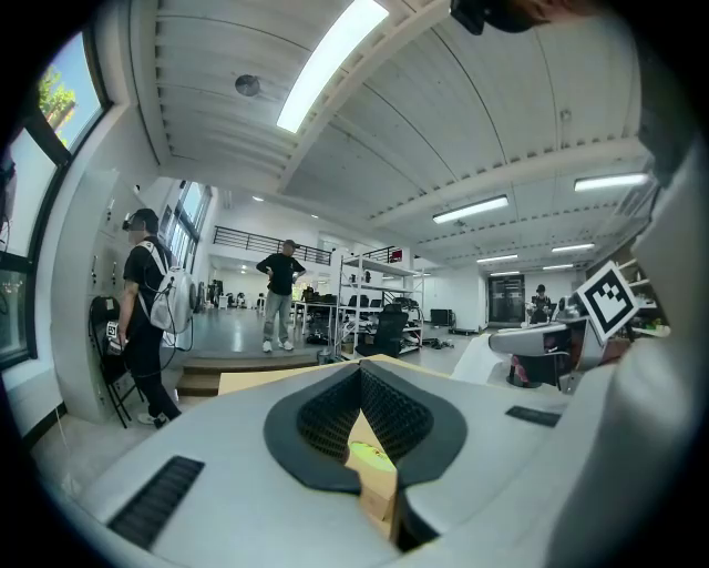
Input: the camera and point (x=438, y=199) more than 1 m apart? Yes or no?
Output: Yes
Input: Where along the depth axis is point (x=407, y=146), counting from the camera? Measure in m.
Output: ~1.51 m
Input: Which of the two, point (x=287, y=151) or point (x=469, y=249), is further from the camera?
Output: Point (x=469, y=249)
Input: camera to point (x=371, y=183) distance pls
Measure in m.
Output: ~2.22 m
